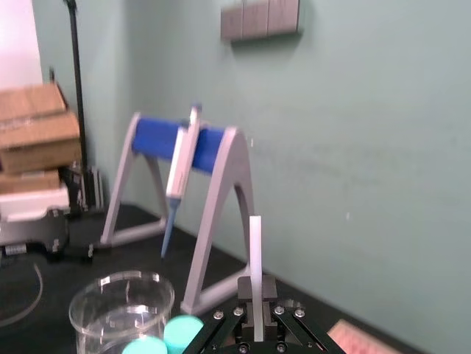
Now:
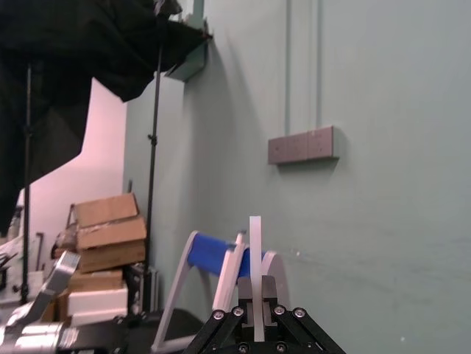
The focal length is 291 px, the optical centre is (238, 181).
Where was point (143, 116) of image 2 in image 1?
out of view
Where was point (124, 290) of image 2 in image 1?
[64, 192]
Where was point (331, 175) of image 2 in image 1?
[293, 54]
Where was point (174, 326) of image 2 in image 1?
[123, 217]
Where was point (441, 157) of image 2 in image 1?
[417, 30]
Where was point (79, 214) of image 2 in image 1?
out of view
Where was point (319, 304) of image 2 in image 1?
[272, 191]
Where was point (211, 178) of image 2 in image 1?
[152, 62]
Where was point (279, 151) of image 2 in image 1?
[234, 24]
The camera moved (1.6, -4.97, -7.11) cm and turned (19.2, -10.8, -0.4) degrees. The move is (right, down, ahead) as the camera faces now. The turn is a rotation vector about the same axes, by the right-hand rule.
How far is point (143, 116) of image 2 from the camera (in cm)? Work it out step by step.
Same point in image 1: out of view, so can't triangulate
Depth by eye ≈ 225.7 cm
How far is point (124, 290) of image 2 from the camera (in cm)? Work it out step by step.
Same point in image 1: (64, 192)
Lens distortion: small
With the camera's turn undone = (64, 192) rotated by (-19.2, 10.8, 0.4) degrees = (123, 288)
Parallax in y = 288 - 290 = -2 px, too small to triangulate
Depth by eye ≈ 170.0 cm
